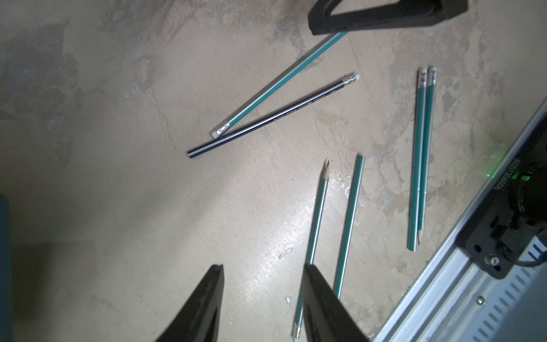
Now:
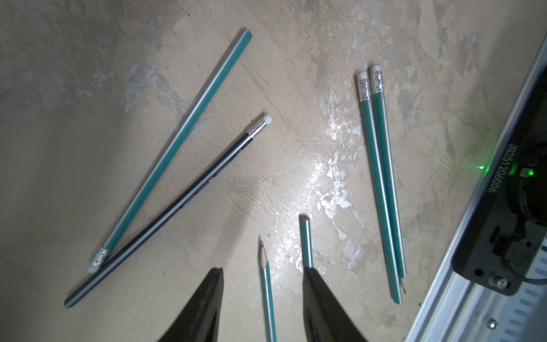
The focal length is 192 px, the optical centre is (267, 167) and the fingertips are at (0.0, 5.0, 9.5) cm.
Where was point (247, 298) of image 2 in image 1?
[304, 203]
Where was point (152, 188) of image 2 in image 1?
[268, 97]
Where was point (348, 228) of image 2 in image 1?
[388, 177]
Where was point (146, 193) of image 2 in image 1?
[263, 99]
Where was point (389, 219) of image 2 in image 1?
[420, 180]
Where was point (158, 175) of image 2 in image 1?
[274, 90]
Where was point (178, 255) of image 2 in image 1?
[268, 151]
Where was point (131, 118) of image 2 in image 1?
[270, 46]
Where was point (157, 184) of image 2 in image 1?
[272, 95]
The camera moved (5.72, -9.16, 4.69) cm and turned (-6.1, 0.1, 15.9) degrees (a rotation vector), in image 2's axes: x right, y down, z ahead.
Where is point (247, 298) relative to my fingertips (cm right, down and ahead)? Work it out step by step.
Same point in image 1: (304, 203)
Lens distortion: small
Corrected for the turn = (304, 203) rotated by (6.1, -0.1, -15.9) degrees = (309, 171)
Parallax in y = 171 - 298 = -127 px
Pixels from centre = 171 - 167 = 4 px
Depth = (focal length * move down - pixels from centre * move ahead) / parallax = (192 * (-9.16) - 4 * 4.69) / (-127) = (-1758.72 - 18.76) / (-127) = -1777.48 / (-127) = 14.0 cm
Right of the camera ~ -1.4 cm
Down from the camera ~ 9.0 cm
Offset = (right, down, depth) - fingertips = (-1.4, 9.0, 14.0) - (0.0, 5.0, 9.5) = (-1.4, 4.0, 4.5) cm
Would closing now pinch that exact spot? no
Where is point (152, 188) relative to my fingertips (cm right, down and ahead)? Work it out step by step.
Same point in image 1: (268, 97)
Lens distortion: small
Corrected for the turn = (268, 97) rotated by (6.1, -0.1, -15.9) degrees = (245, 76)
Parallax in y = 76 - 188 = -112 px
Pixels from centre = 76 - 167 = -91 px
Depth = (focal length * move down - pixels from centre * move ahead) / parallax = (192 * (-9.16) - (-91) * 4.69) / (-112) = (-1758.72 - (-426.79)) / (-112) = -1331.93 / (-112) = 11.9 cm
Right of the camera = (x - centre x) * depth / focal length = (152 - 267) * 11.9 / 192 = -7.1 cm
Down from the camera = (y - centre y) * depth / focal length = (188 - 167) * 11.9 / 192 = 1.3 cm
Offset = (right, down, depth) - fingertips = (-7.1, 1.3, 11.9) - (0.0, 5.0, 9.5) = (-7.1, -3.7, 2.4) cm
Would closing now pinch that exact spot? no
